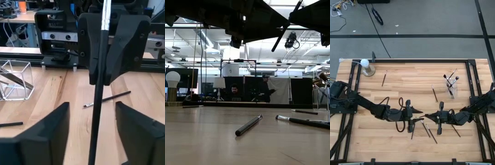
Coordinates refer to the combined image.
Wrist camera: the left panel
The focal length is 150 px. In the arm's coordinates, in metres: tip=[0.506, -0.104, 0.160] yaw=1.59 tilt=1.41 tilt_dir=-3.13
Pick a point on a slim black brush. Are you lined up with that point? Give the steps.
Slim black brush: at (100, 79)
Where the gripper would land if lowered vertically: (93, 109)
Gap right in the image: about 0.003 m
Gap up in the image: about 0.005 m
Image right, in the arm's axes = (cos(yaw), sin(yaw)) = (cos(1.59), sin(1.59)) = (-0.019, 1.000)
Image up, in the arm's axes = (-sin(yaw), cos(yaw)) = (-1.000, -0.019)
Move = gap right * image right + gap up * image up = 0.003 * (-0.019, 1.000) + 0.005 * (-1.000, -0.019) = (-0.005, 0.003) m
Goal = tip + move = (0.506, -0.104) + (-0.005, 0.003) = (0.501, -0.101) m
Distance to move = sqrt((-0.005)^2 + 0.003^2) = 0.006 m
Lined up (within 0.02 m)? 0.006 < 0.02, so yes
